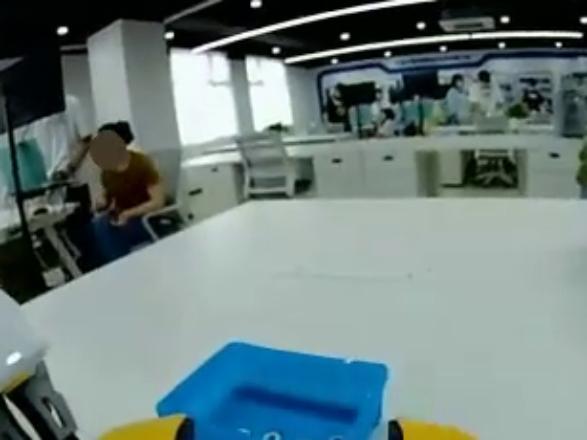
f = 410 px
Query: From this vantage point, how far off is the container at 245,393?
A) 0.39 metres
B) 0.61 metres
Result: A)
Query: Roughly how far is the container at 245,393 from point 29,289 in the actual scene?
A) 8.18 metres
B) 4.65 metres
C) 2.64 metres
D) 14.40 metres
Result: C)
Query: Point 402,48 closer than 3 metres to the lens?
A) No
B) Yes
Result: A)
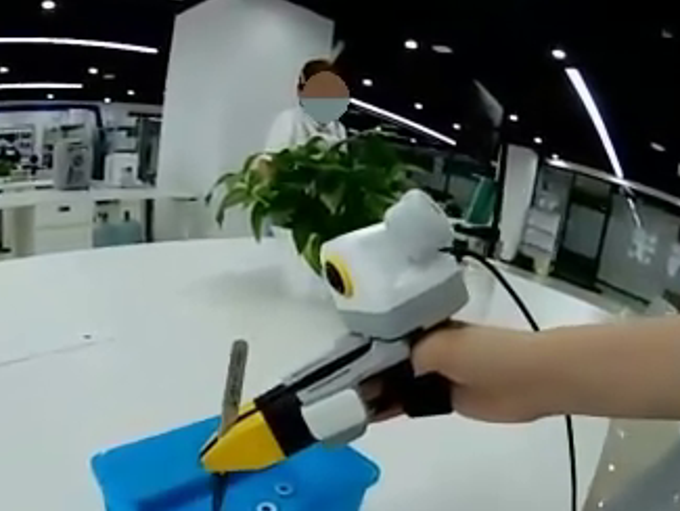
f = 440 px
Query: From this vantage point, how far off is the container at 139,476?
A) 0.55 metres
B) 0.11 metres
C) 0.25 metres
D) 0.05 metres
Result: C)
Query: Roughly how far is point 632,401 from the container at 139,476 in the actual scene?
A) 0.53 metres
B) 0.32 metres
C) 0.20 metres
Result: B)
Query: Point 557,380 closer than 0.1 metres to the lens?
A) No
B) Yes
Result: A)
